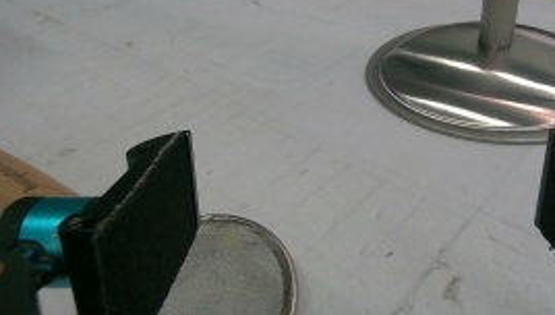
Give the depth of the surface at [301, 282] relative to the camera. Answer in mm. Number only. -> 159
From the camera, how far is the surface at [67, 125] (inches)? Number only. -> 10.6
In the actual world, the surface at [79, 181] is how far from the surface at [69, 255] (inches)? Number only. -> 6.6
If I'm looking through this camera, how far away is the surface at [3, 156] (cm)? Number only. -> 21.3
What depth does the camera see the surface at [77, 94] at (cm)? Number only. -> 30.0
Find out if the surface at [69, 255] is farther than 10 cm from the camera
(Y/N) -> N.
